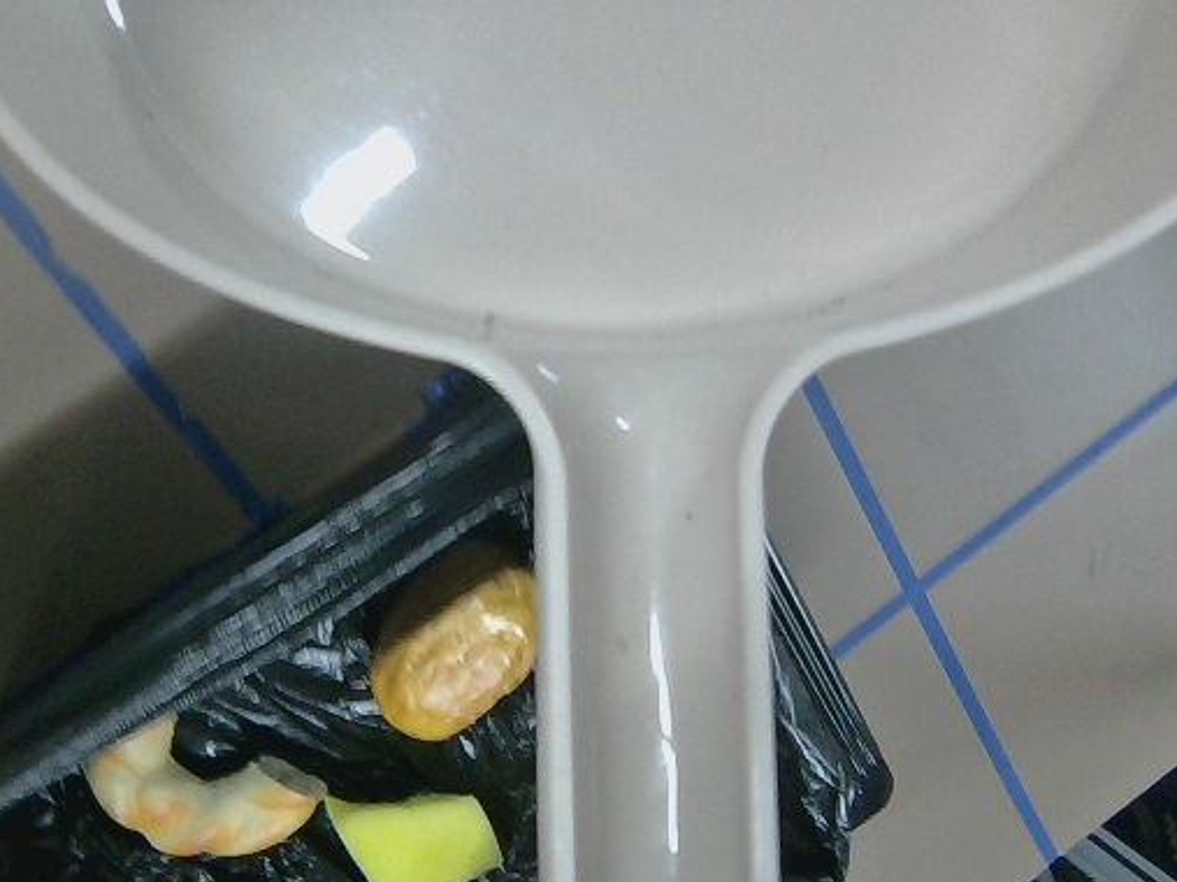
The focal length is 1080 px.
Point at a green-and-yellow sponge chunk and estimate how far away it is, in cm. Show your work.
Location: (416, 848)
Endpoints: (357, 866), (470, 797)
Size in the image = √((470 - 357)² + (866 - 797)²) = 132 px
Physical size ≈ 5.5 cm
Distance from the camera = focal length × physical size / size in the image = 1080 × 5.5 / 132 = 45.0 cm
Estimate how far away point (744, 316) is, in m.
0.203
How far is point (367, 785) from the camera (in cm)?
46.8
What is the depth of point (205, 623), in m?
0.377
